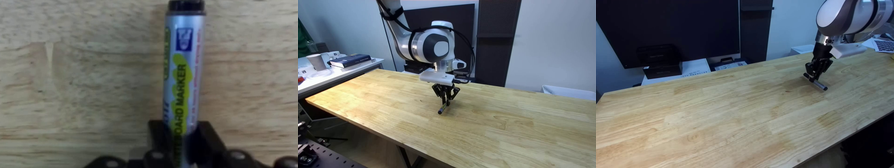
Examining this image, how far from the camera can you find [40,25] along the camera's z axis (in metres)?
0.164

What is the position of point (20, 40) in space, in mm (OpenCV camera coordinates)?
(-68, -23, 165)

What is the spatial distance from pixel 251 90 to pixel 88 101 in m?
0.090

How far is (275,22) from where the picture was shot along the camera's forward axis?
17.4 centimetres

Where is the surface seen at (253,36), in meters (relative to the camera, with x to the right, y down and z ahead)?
(0.054, -0.025, 0.175)

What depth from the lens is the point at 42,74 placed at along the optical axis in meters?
0.170

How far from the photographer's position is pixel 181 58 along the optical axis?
0.147 m

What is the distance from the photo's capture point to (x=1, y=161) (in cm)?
17.9

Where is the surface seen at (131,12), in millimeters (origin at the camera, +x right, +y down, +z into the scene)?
(-9, -36, 167)

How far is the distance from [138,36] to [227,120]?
0.069 metres

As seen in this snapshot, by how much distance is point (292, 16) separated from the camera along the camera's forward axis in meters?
0.174

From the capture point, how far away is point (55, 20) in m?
0.164

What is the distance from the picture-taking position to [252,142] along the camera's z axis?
18.8 cm

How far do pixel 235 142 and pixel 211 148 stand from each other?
5.2 cm

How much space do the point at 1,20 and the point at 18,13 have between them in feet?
0.034

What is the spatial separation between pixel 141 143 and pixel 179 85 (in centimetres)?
5.0

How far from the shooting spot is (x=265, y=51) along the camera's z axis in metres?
0.177

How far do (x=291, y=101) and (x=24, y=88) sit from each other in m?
0.147
